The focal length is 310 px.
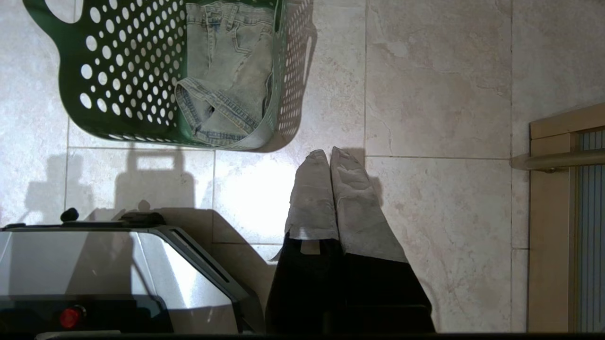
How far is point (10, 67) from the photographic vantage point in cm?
69.7

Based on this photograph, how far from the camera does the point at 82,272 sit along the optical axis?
432 millimetres

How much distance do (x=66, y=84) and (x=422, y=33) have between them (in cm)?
68.1

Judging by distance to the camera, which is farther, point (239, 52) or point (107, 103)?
point (239, 52)

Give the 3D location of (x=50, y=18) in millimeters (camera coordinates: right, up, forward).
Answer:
(-301, 180, 356)

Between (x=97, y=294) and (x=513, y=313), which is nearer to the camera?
(x=97, y=294)

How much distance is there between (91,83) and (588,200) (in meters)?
0.873

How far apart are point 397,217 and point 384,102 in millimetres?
263

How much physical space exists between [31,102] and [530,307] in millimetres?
1229

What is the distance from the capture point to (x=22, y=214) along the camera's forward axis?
0.684m

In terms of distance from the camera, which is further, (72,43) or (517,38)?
(517,38)

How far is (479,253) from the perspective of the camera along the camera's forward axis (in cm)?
68.8

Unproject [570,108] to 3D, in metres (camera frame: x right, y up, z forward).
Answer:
(0.601, 0.141, 0.688)

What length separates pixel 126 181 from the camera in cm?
69.0

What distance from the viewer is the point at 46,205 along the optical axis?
2.249 ft

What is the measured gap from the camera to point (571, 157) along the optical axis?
521 millimetres

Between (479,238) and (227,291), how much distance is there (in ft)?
1.855

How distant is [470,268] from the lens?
2.251 ft

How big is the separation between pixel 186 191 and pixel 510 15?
2.750 feet

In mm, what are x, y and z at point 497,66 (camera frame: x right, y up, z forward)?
(436, 236, 689)

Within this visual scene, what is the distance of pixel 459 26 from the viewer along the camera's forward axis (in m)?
0.692
